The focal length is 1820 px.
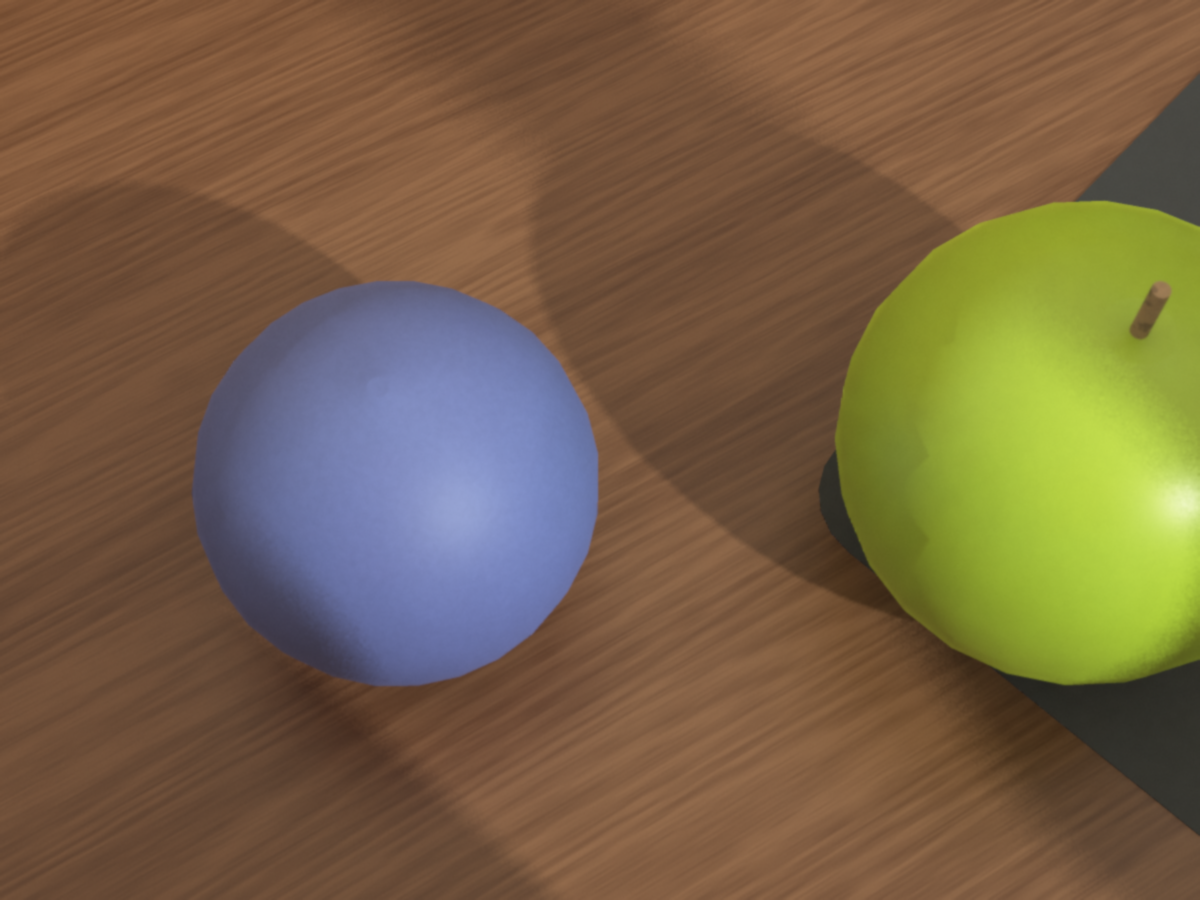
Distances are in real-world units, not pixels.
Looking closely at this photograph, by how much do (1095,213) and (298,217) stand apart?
139 mm

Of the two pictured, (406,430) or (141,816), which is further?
(141,816)

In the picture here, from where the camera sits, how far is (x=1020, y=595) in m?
0.24

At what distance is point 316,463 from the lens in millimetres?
236

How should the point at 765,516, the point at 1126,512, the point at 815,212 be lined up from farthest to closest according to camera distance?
1. the point at 815,212
2. the point at 765,516
3. the point at 1126,512

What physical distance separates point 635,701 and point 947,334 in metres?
0.08

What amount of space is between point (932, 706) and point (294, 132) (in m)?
0.15

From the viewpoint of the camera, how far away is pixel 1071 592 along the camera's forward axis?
23.7 centimetres

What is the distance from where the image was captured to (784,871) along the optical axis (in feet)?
0.88

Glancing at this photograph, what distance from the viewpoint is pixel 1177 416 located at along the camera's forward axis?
23.2 centimetres

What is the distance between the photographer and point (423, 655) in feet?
0.81

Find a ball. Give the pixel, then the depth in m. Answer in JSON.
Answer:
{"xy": [395, 483], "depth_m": 0.235}

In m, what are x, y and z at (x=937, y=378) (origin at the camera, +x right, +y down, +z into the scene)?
(0.045, -0.009, 0.242)

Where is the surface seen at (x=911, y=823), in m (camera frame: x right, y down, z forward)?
(0.047, 0.056, 0.272)

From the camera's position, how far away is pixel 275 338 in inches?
9.80

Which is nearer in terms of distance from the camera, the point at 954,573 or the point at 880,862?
the point at 954,573

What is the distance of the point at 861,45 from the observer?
1.105 ft
